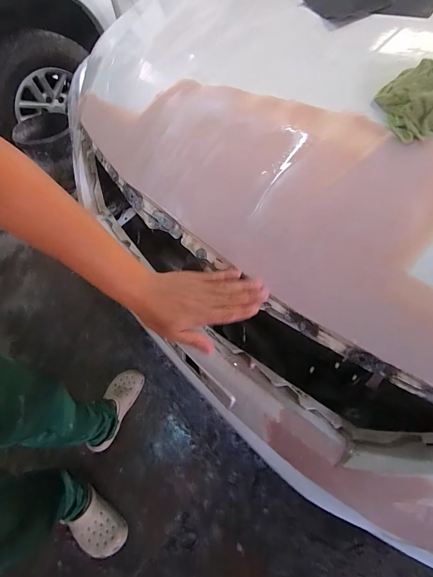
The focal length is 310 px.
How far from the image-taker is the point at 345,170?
1.386ft

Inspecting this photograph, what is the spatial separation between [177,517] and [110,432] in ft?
1.13

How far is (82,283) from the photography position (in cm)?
156.0

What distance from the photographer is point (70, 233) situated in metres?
0.35

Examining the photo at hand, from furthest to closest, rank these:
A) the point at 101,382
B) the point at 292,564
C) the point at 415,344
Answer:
the point at 101,382, the point at 292,564, the point at 415,344

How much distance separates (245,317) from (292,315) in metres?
0.07

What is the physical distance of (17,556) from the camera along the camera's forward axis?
1.954ft

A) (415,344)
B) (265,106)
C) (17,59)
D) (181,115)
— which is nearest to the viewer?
(415,344)

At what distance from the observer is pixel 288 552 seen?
1.05 m

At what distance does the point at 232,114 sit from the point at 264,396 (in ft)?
1.71

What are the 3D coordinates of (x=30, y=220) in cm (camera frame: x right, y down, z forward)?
(-20.8, -7.8, 32.7)

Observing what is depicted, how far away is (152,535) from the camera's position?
1087 millimetres

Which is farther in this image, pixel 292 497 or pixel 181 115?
pixel 292 497

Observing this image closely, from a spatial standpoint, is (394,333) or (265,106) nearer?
(394,333)

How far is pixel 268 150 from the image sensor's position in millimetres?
469

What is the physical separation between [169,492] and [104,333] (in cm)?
67.3

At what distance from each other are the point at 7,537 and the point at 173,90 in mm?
880

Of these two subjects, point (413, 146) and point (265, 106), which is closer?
point (413, 146)

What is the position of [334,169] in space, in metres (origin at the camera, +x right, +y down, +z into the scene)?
(0.167, -0.173, 0.427)

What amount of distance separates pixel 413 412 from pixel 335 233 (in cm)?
40.4

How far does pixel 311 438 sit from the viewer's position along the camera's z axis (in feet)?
1.88

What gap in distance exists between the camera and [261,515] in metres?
1.10

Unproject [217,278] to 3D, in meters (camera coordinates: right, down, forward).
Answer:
(0.001, -0.019, 0.450)
